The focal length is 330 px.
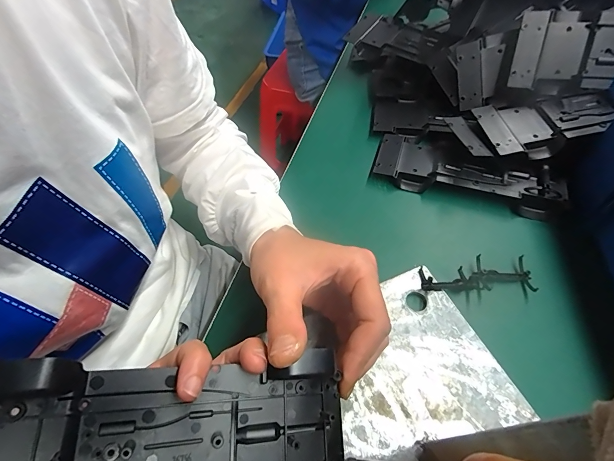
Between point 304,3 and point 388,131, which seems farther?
point 304,3

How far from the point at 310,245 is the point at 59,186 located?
6.57 inches

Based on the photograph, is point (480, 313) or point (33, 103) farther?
point (480, 313)

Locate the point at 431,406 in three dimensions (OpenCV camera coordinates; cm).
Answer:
(9.0, 12.8, 24.1)

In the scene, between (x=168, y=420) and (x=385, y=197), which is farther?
(x=385, y=197)

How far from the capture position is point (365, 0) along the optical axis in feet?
2.385

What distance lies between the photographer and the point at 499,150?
0.342 m

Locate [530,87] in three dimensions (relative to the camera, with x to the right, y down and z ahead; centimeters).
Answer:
(24.3, -15.5, 35.9)

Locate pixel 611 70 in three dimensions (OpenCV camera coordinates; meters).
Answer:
(0.305, -0.161, 0.332)

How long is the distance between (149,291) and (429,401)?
0.912 feet

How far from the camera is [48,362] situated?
0.138 m

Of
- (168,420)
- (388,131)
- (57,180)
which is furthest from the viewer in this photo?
(388,131)

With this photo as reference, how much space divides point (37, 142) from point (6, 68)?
39mm

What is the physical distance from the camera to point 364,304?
0.204 meters

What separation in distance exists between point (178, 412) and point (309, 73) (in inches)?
34.44

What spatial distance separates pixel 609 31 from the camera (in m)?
0.325

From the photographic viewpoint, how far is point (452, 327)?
275 mm

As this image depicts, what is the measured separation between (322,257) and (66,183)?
17.3 centimetres

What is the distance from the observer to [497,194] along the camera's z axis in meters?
0.345

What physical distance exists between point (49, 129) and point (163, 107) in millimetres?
124

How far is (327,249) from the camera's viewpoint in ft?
0.744

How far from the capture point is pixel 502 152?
0.340 m

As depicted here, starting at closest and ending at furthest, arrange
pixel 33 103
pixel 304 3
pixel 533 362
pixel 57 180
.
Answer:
pixel 33 103
pixel 57 180
pixel 533 362
pixel 304 3
